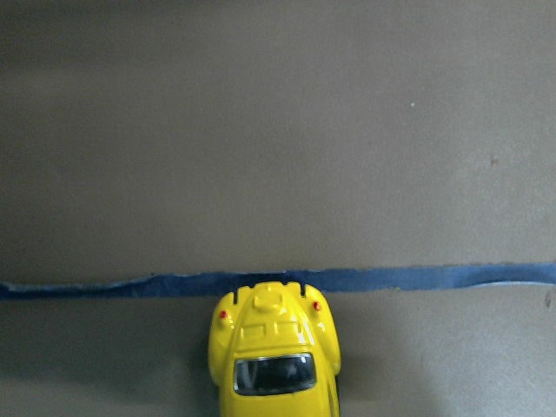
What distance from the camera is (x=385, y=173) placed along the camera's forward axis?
149mm

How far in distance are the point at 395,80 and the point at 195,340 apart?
125 mm

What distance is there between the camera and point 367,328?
0.16m

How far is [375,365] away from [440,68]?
11.8 centimetres

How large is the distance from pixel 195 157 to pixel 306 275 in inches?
2.42

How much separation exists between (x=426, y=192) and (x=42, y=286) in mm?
152

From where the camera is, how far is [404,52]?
0.459ft

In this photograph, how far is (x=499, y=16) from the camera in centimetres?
13.8

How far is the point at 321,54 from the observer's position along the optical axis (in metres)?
0.14

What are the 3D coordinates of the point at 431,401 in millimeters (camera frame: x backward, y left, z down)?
(-169, -64, 82)

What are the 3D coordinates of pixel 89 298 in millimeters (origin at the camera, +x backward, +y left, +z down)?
(-157, 74, 36)

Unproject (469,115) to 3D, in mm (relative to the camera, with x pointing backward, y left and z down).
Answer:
(-145, -69, -33)

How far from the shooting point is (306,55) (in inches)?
5.49

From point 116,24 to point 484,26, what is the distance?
0.414 feet

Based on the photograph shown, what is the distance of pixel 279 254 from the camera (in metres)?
0.15

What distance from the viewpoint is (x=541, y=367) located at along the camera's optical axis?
6.55 inches

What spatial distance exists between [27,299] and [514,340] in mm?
196

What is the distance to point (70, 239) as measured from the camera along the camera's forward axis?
5.98 inches
